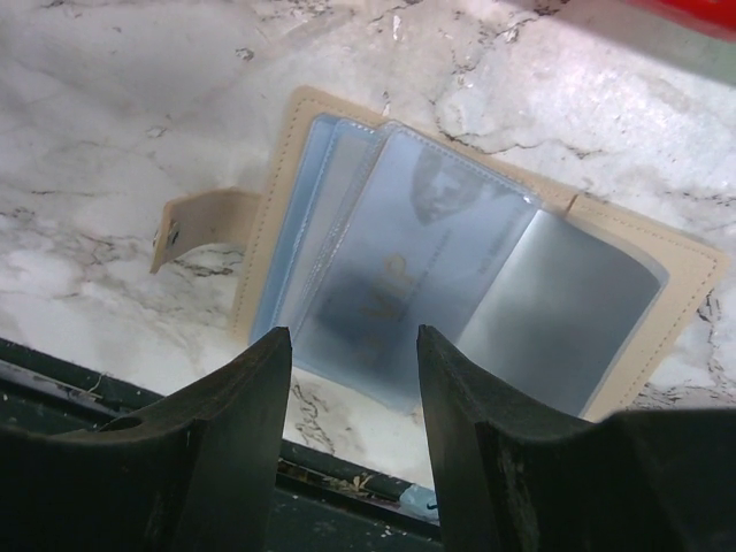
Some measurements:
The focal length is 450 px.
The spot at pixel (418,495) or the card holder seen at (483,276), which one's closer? The card holder seen at (483,276)
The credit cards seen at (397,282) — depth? 16.1cm
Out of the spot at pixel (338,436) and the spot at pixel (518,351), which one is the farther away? The spot at pixel (338,436)
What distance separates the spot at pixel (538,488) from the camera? 5.0cm
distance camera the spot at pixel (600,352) 14.4cm
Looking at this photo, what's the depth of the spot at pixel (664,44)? 13.8cm
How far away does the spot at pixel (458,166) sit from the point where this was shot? 14.7cm
